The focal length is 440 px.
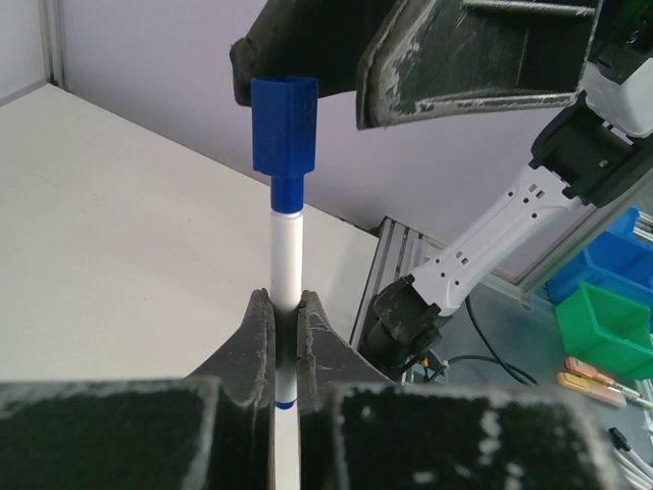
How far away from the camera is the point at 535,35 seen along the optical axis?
125mm

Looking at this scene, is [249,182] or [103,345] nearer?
[103,345]

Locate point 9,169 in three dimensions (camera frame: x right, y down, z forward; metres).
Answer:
(-0.490, -0.116, 0.638)

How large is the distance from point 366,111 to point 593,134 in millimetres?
443

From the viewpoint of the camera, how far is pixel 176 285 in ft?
1.99

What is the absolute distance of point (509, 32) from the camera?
11.6cm

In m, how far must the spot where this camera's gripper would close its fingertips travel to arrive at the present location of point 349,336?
0.52

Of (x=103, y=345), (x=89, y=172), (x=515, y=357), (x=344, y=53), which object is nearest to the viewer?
(x=344, y=53)

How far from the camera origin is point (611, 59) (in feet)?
0.85

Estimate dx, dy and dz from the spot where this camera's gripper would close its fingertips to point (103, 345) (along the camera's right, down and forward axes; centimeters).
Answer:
(-25.8, 10.4, 36.3)

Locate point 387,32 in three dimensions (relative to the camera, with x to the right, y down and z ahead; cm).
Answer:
(1.2, -4.3, 8.9)

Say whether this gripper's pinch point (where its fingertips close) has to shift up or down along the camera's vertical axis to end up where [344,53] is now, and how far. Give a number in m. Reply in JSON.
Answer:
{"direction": "up", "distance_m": 0.073}

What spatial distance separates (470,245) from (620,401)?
458mm

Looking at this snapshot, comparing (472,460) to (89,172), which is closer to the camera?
(472,460)

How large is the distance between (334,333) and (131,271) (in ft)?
1.86

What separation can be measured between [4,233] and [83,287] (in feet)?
0.46

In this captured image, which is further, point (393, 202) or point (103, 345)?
point (393, 202)

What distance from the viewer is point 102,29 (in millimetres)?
770

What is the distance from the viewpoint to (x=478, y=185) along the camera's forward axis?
0.80 m

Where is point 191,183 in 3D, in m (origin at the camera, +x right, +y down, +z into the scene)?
(-0.239, -0.109, 0.759)

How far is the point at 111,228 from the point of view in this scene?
2.081 feet

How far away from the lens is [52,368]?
47.3cm

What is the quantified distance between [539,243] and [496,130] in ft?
0.77

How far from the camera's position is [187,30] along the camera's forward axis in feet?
2.42

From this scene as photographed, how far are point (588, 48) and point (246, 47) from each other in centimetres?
9.4

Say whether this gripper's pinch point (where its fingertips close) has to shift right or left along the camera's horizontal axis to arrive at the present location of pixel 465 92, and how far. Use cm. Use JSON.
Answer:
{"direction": "right", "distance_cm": 4.7}

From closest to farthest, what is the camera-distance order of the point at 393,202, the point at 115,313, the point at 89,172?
the point at 115,313
the point at 89,172
the point at 393,202
